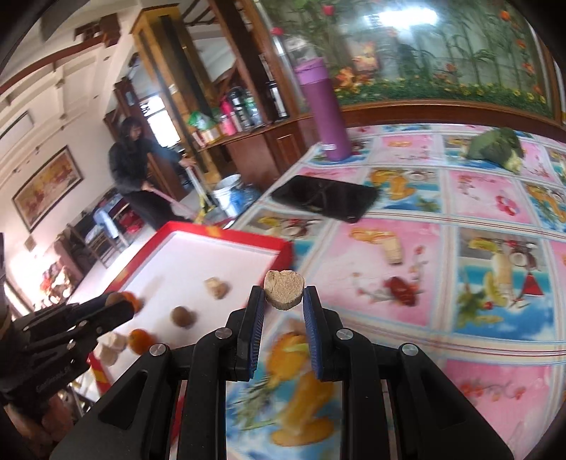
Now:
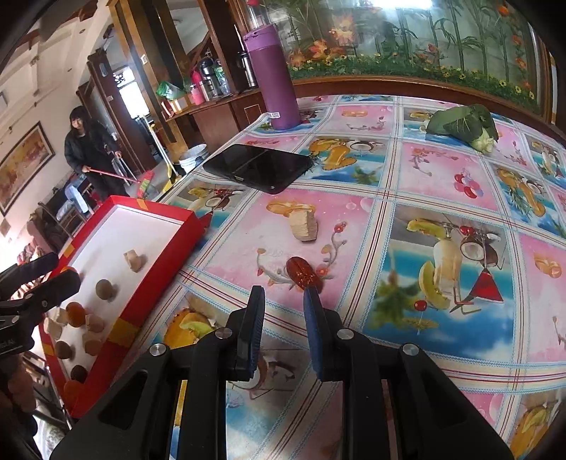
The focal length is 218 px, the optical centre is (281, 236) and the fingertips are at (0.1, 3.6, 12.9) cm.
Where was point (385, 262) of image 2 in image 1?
[459, 275]
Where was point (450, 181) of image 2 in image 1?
[494, 203]
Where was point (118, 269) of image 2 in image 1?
[193, 296]
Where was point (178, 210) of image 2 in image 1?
[264, 239]
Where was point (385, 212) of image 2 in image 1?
[450, 234]
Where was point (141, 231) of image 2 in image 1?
[209, 258]
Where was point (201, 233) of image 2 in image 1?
[289, 261]
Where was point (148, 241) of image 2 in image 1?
[225, 268]
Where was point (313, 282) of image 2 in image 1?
[410, 297]
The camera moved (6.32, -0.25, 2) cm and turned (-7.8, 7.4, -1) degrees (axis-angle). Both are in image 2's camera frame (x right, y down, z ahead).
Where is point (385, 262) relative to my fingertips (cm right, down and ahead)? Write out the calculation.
Match in image 1: (459, 275)
Lens distortion: too large to triangulate
Depth ≈ 15.0 cm
Right of the camera ≈ 7.8 cm
Down from the camera ≈ 2.0 cm
From the fingertips = (right, down, depth) − fingertips = (7.8, 2.0, 15.0) − (0.1, 3.6, 12.9) = (7.7, -1.6, 2.1) cm
Between the fingers? no
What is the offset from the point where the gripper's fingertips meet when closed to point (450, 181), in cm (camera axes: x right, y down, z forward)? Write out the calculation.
Match in image 1: (494, 203)
Lens distortion: too large to triangulate
Depth ≈ 18.5 cm
Right of the camera ≈ 19.1 cm
Down from the camera ≈ -6.2 cm
From the fingertips = (right, down, depth) − fingertips = (19.1, -6.2, 18.5) − (0.1, 3.6, 12.9) = (19.0, -9.8, 5.6) cm
Between the fingers? no
